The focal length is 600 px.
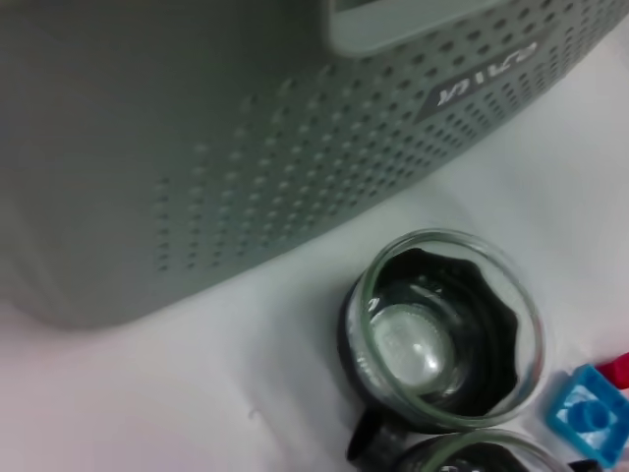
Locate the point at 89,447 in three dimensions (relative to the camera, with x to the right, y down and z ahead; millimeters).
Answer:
(-79, 76, 220)

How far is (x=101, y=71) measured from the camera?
100 mm

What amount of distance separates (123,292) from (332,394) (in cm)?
9.9

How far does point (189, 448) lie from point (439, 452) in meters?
0.09

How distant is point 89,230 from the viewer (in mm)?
144

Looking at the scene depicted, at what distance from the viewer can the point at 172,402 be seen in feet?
0.76

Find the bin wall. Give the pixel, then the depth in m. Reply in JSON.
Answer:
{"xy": [198, 147], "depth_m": 0.135}

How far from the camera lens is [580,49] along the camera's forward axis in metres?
0.29

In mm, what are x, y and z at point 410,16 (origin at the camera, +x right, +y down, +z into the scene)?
(23, -49, 133)

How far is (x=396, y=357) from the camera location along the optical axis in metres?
0.26

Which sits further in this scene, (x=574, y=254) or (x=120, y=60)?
(x=574, y=254)

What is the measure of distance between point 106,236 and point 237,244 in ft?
0.22

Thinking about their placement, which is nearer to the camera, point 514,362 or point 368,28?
point 368,28

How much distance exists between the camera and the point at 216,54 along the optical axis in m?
0.11

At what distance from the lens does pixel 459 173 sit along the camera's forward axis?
1.014ft

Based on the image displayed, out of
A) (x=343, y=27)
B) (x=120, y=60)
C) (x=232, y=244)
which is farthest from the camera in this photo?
(x=232, y=244)

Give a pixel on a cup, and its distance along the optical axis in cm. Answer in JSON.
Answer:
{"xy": [443, 334], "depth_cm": 26.8}

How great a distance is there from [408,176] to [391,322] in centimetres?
6.6

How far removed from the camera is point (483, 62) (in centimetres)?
18.8
